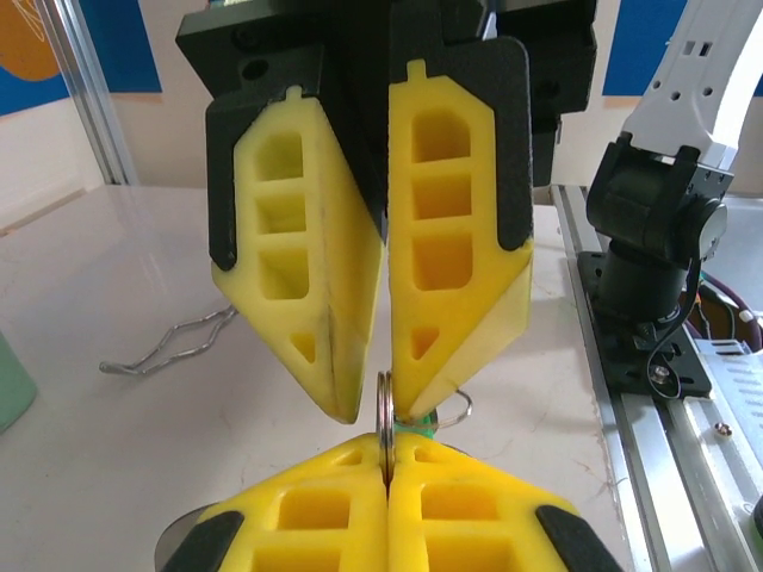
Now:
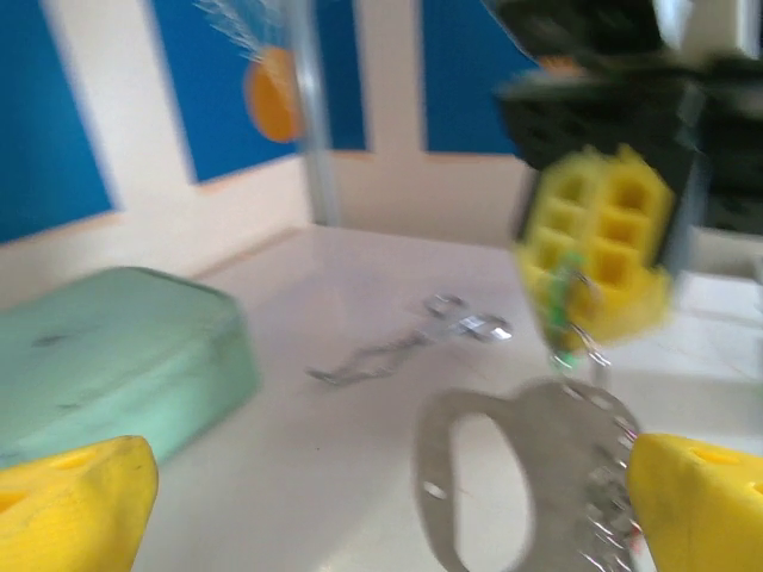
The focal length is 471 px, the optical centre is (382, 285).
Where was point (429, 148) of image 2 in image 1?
hidden
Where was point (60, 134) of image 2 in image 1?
out of view
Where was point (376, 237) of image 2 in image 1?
[182, 193]
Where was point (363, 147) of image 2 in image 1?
[145, 85]
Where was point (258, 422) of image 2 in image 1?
[40, 442]
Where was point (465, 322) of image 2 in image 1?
hidden
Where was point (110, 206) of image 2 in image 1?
out of view
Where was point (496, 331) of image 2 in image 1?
hidden
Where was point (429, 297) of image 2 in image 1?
hidden
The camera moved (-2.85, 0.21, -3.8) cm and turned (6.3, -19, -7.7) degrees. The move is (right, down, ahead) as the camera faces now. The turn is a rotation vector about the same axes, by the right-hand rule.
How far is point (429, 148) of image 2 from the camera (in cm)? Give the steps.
Same point in image 1: hidden, so can't triangulate
Depth by eye ≈ 80.7 cm
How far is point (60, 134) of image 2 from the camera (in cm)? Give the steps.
Same point in image 1: out of view, so can't triangulate
Depth by eye ≈ 56.5 cm
